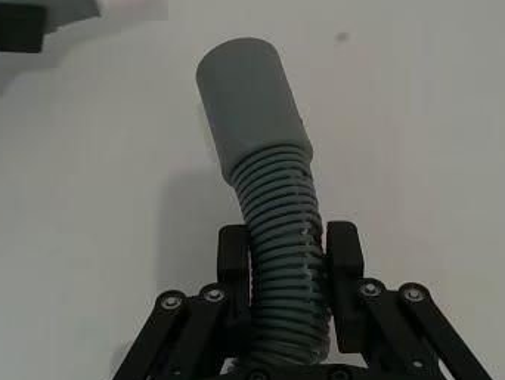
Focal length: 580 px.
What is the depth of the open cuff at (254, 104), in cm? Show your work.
Actual span ≈ 2.8 cm
Edge pixels: (207, 119), (292, 93)
Span in the image = sqrt((292 - 207)^2 + (119 - 93)^2) = 89 px
Distance = focal length * actual span / span in the image = 580 * 2.8 / 89 = 18.2 cm
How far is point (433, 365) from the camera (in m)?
0.131
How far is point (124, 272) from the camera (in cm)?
19.1
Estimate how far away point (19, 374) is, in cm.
17.6
